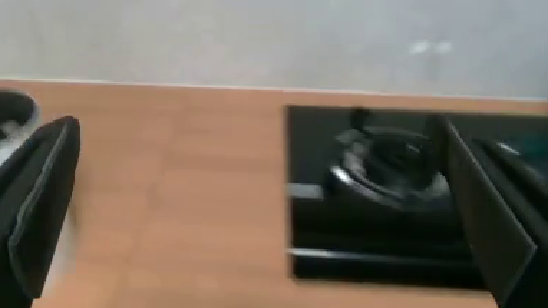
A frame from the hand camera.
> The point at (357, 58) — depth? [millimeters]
969 mm
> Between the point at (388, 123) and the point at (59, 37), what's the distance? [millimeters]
675 mm
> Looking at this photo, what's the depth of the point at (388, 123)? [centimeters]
83.1 cm
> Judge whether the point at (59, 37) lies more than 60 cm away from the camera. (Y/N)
Y
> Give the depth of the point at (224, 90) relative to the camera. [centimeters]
92.4 cm
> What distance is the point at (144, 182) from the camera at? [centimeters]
66.6 cm
